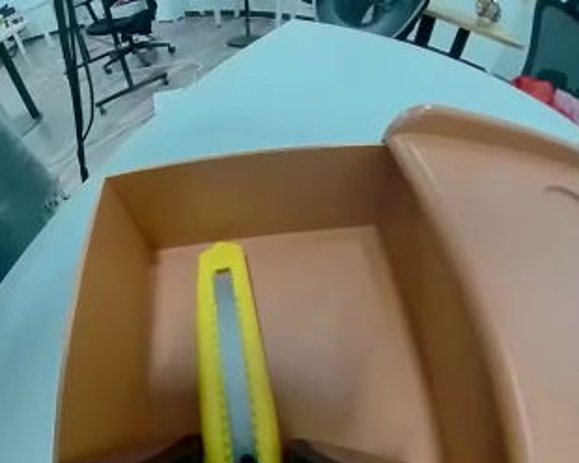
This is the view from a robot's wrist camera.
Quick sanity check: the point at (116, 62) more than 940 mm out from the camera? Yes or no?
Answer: yes
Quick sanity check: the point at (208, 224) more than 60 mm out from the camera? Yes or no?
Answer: yes
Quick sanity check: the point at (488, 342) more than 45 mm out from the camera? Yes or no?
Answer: yes
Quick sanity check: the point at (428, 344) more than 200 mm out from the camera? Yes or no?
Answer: no
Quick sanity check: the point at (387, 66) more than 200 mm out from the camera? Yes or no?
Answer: yes
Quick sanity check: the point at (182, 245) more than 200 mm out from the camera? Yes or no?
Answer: no
